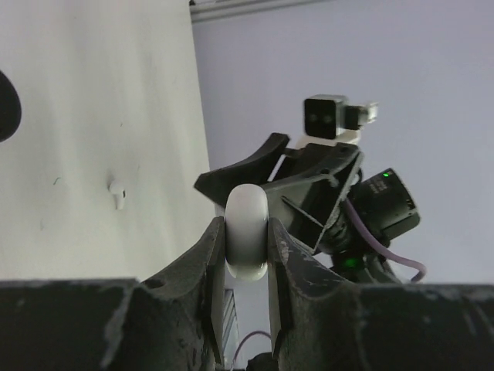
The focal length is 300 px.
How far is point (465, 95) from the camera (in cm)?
71.0
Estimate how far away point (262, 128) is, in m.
0.771
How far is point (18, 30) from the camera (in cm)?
21.2
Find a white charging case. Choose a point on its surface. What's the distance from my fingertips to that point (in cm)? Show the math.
Where the fingertips would meet: pixel (247, 223), depth ≈ 14.9 cm
White charging case: pixel (247, 233), depth ≈ 13.5 cm
Forward = object depth − fingertip depth = 13.5 − 14.9 = -1.4 cm
Right of the fingertips ≈ 0.0 cm
Down from the fingertips ≈ 0.2 cm
Total distance = √(forward² + right² + down²) = √((-1.4)² + 0.0² + 0.2²) = 1.4 cm
